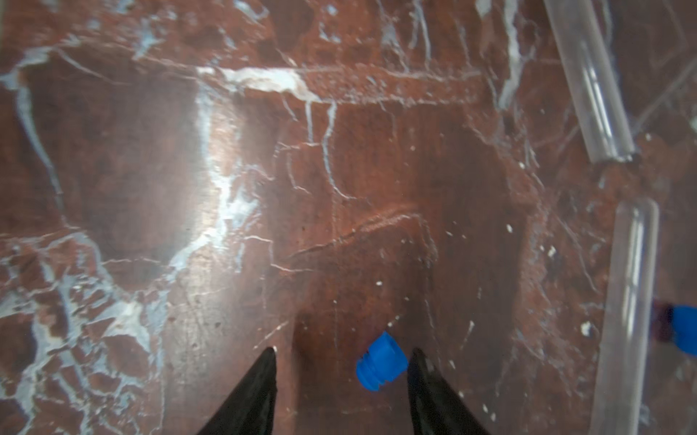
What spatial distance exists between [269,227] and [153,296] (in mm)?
57

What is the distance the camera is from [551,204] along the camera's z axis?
12.5 centimetres

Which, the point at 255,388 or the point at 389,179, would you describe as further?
the point at 389,179

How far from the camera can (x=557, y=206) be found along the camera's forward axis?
0.12 m

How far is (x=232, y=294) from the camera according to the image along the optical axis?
0.365ft

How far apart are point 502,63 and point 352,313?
13.8 centimetres

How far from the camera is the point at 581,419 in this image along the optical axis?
0.12 m

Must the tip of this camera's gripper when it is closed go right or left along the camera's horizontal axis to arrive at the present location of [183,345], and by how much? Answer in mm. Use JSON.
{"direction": "left", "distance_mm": 71}

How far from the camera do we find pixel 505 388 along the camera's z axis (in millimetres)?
122

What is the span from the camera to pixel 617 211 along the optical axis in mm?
127

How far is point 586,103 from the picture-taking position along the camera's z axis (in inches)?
4.82

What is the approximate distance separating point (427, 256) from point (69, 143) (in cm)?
16.7

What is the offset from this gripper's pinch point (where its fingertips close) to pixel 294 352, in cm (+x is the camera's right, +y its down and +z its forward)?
(-2.2, 0.7, 1.8)

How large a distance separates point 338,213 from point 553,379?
13.5cm

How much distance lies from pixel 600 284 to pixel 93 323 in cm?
24.3

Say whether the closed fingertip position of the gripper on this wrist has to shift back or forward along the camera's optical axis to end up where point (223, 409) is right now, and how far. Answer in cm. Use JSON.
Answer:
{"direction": "back", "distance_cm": 2.9}

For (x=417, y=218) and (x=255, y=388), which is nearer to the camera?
(x=255, y=388)

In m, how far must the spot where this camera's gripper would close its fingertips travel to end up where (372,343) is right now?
0.03

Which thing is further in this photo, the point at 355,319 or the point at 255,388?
the point at 355,319

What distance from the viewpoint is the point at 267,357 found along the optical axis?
0.09 meters

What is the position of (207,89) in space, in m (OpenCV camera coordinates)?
(-0.060, -0.055, 0.111)

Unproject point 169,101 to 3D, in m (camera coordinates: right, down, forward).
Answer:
(-0.076, -0.049, 0.109)

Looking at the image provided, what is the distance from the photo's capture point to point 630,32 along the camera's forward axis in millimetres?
130

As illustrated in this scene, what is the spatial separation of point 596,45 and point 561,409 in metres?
0.17

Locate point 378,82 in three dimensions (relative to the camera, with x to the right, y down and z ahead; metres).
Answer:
(0.018, -0.062, 0.118)
